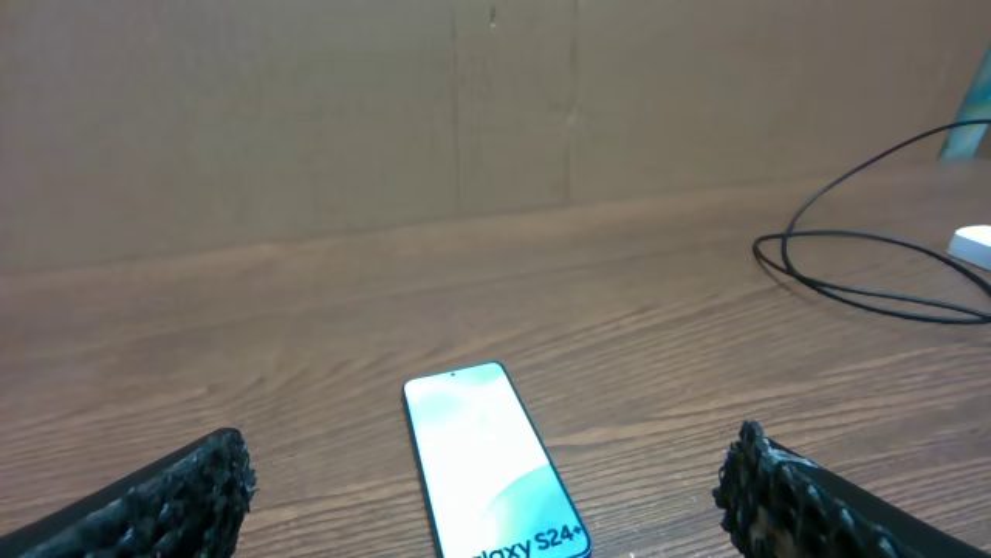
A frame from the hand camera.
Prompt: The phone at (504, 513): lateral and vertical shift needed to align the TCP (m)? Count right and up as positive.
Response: [+0.004, -0.156]

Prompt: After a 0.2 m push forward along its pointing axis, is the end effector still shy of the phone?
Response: No.

